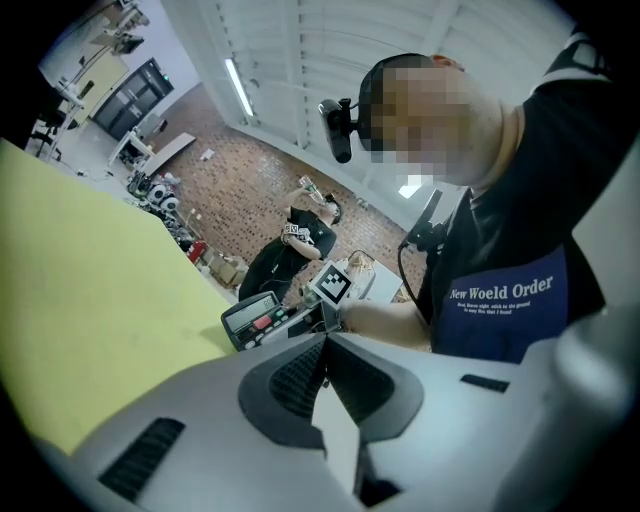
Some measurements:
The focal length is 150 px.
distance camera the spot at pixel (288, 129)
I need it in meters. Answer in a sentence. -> The range from the camera to the spot at pixel (288, 129) is 2.62 metres.
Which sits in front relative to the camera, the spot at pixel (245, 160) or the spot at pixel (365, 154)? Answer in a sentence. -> Looking at the spot at pixel (245, 160) and the spot at pixel (365, 154), what sits nearer the lens is the spot at pixel (365, 154).
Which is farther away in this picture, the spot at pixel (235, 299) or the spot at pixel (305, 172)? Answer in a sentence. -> Of the spot at pixel (235, 299) and the spot at pixel (305, 172), the more distant from the viewpoint is the spot at pixel (305, 172).
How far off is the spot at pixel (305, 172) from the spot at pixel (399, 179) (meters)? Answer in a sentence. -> The distance from the spot at pixel (399, 179) to the spot at pixel (305, 172) is 1.71 metres.
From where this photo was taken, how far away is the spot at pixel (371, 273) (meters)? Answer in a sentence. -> The camera sees the spot at pixel (371, 273) at a depth of 1.87 metres.
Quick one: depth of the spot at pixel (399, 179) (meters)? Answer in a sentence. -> The camera is separated from the spot at pixel (399, 179) by 2.21 metres.
